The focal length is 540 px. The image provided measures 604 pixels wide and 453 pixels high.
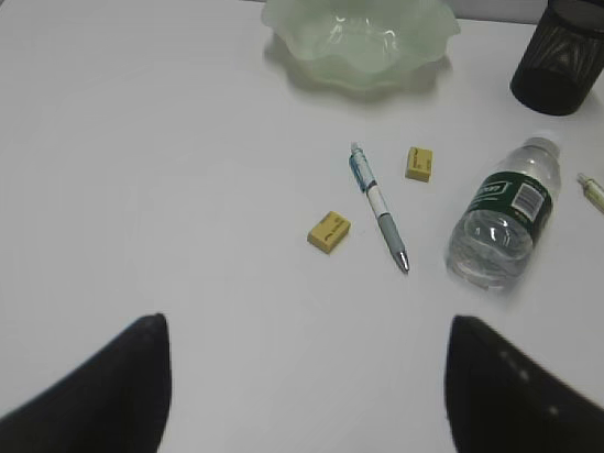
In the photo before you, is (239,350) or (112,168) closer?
(239,350)

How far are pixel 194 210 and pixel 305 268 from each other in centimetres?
10.7

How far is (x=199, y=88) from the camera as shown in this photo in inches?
21.84

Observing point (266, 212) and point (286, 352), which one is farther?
point (266, 212)

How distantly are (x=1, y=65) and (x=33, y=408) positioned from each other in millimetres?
568

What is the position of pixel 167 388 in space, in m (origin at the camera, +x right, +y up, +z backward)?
(-0.029, -0.035, -0.119)

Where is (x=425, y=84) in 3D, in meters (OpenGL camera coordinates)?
(0.137, 0.158, -0.600)

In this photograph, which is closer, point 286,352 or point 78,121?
point 286,352

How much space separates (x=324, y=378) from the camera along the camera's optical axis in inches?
14.53

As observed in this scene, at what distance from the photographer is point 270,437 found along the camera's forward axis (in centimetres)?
34.1

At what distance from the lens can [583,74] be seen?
545 mm

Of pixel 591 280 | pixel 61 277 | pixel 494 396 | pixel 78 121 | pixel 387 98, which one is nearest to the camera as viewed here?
pixel 494 396

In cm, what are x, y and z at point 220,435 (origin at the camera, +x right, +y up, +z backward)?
(-5.0, -12.9, -33.9)

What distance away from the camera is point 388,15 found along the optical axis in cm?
64.7

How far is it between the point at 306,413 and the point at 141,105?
0.337m

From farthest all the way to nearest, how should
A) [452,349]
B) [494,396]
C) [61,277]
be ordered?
1. [61,277]
2. [452,349]
3. [494,396]

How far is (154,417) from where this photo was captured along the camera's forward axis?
0.359 ft

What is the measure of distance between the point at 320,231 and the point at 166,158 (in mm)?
159

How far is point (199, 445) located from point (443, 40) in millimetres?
456

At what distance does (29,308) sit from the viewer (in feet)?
1.243

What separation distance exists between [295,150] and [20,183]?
0.239 meters

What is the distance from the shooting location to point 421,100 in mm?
580

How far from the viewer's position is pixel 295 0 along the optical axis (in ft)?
2.016
